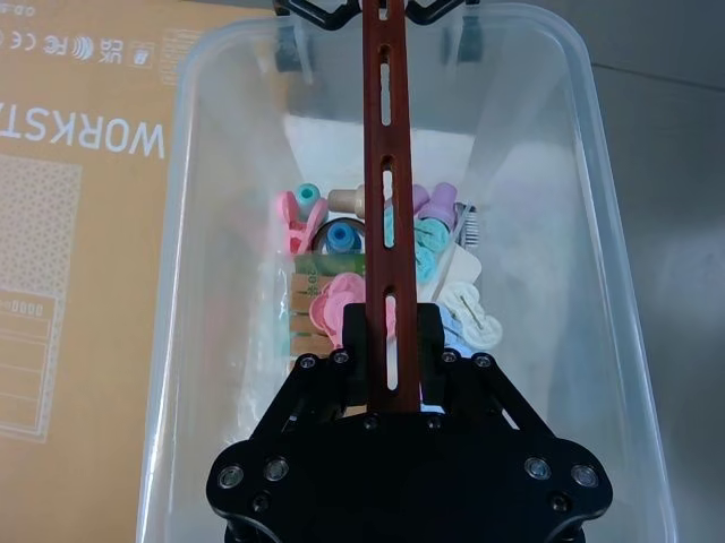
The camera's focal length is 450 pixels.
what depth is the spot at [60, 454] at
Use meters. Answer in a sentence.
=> From the lens, the spot at [60, 454] is about 0.513 meters away.
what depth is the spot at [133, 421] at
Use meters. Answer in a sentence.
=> From the lens, the spot at [133, 421] is about 0.505 meters away.
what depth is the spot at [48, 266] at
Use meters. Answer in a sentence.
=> From the lens, the spot at [48, 266] is about 0.510 meters away.
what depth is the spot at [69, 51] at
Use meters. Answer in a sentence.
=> From the lens, the spot at [69, 51] is about 0.503 meters away.
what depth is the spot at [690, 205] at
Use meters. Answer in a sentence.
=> From the lens, the spot at [690, 205] is about 0.954 meters away.
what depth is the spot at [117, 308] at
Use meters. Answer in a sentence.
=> From the lens, the spot at [117, 308] is about 0.505 meters away.
